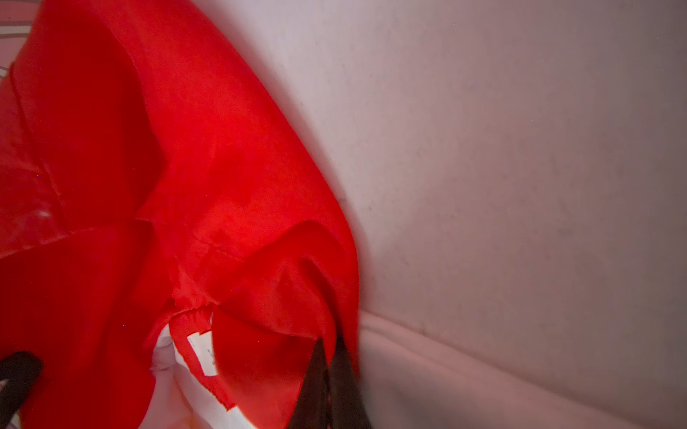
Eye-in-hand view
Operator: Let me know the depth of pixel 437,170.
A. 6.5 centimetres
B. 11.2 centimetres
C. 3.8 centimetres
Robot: A.
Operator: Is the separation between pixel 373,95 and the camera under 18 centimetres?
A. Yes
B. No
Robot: A.
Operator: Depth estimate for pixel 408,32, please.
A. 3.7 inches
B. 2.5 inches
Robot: B.
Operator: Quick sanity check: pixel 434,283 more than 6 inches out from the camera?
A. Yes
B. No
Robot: B.
